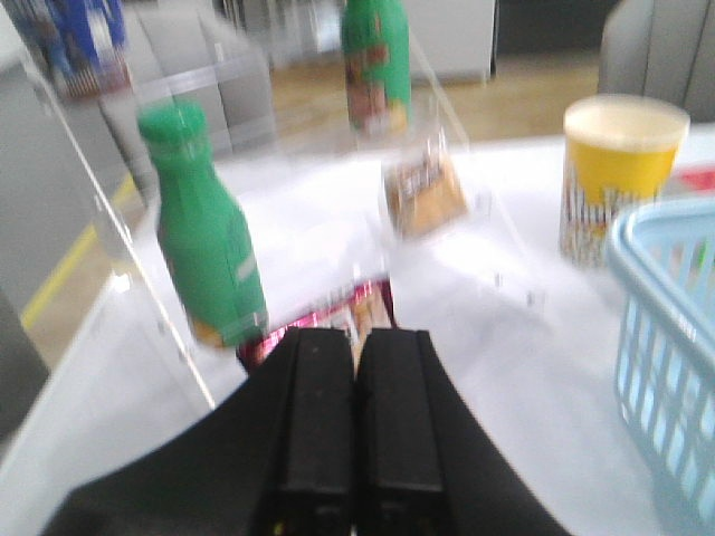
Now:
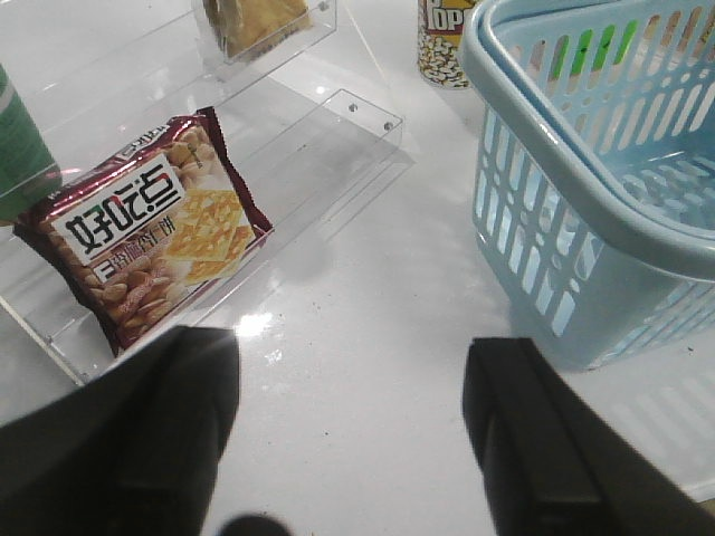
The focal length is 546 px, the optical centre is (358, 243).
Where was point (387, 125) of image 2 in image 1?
[529, 297]
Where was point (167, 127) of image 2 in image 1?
[352, 289]
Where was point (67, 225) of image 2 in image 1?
hidden
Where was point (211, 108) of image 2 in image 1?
[388, 278]
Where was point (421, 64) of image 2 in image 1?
[563, 244]
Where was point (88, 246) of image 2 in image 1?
hidden
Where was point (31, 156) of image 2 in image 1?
[254, 303]
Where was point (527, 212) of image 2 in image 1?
[671, 393]
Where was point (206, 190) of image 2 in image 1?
hidden
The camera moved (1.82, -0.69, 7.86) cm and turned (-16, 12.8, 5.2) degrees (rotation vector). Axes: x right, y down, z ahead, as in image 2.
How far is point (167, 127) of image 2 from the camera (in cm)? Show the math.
Same point in image 1: (352, 289)
Lens distortion: small
With the camera's turn undone = (352, 289) rotated by (16, -12.8, -5.2) degrees = (223, 140)
Disparity in x = 223 - 167 = 56 px
Pixels from centre = 223 - 358 = -135 px
Depth = (focal length * move right - pixels from centre * move ahead) / disparity = (546 * 1.82 - (-135) * 7.86) / 56 = (993.72 - (-1061.1)) / 56 = 2054.82 / 56 = 36.7 cm
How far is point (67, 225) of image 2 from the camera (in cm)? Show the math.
Same point in image 1: hidden, so can't triangulate
Depth ≈ 32.8 cm
